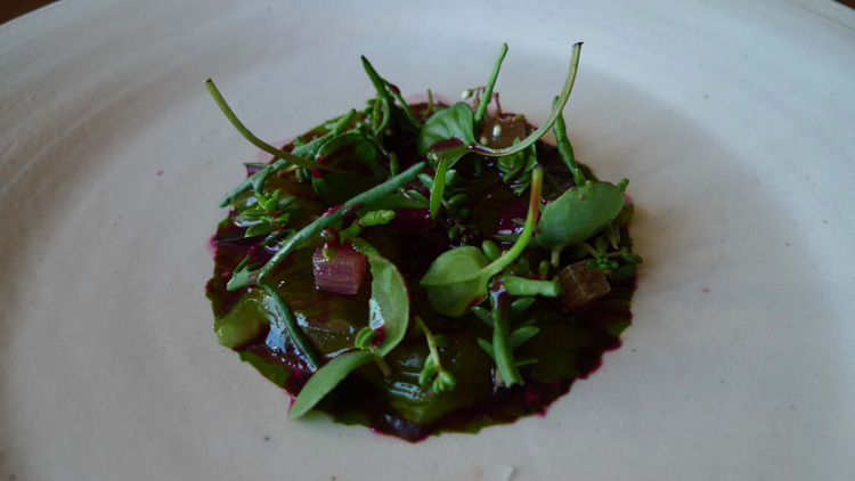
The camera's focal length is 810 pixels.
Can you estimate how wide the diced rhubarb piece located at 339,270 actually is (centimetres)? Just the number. 1.1
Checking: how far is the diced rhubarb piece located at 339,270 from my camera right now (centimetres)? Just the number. 18.5
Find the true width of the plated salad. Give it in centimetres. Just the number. 9.8
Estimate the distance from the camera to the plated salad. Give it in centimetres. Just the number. 19.7
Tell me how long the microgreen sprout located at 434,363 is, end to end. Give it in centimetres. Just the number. 1.6
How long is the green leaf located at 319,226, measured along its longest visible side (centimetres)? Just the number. 5.2
